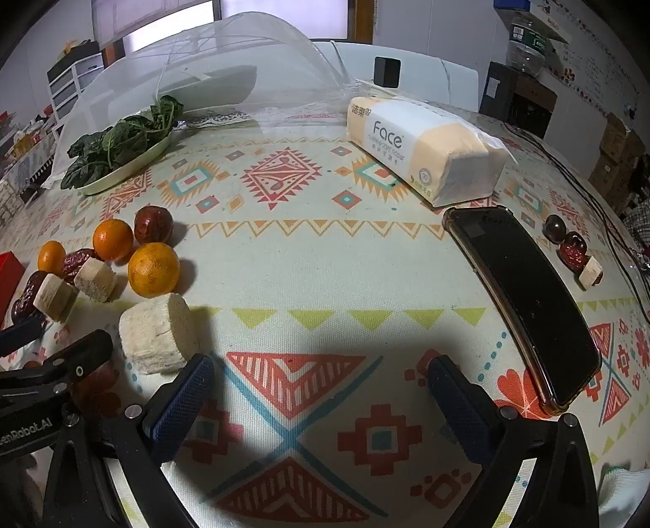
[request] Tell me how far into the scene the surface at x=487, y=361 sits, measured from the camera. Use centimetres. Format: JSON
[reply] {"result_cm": 11.1}
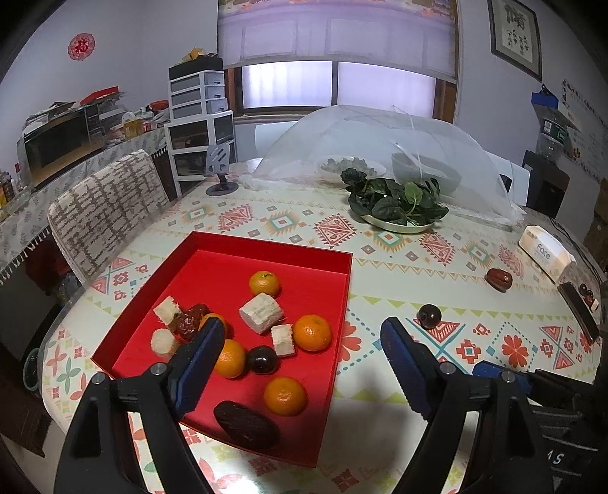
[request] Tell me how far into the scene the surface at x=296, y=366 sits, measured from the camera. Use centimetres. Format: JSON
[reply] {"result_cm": 20.2}
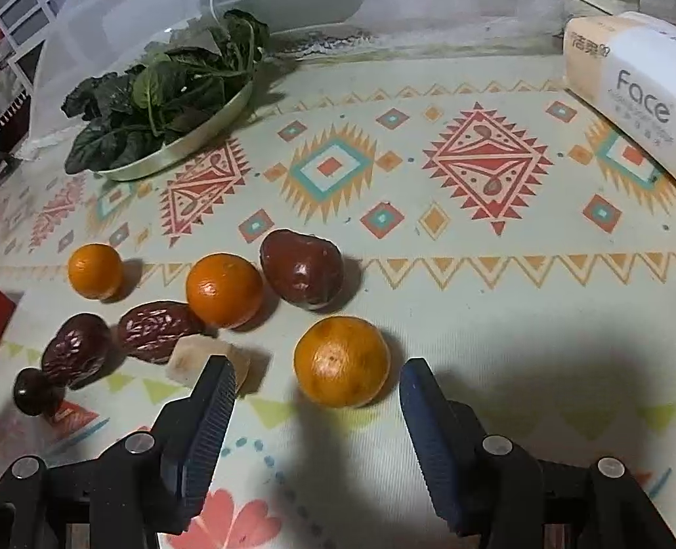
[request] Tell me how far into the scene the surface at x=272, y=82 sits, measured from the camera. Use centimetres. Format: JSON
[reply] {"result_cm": 32.8}
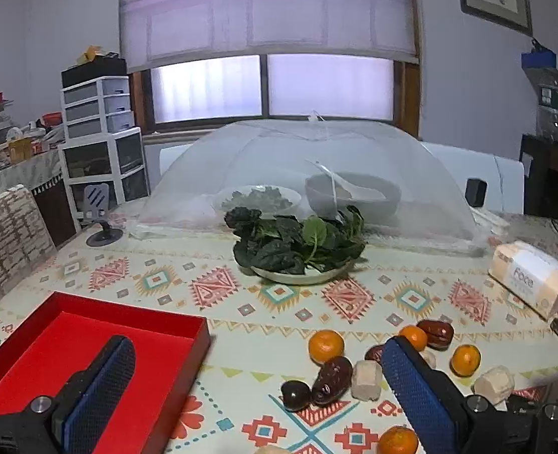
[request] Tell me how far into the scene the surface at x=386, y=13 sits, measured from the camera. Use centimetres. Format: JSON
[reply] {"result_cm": 116.8}
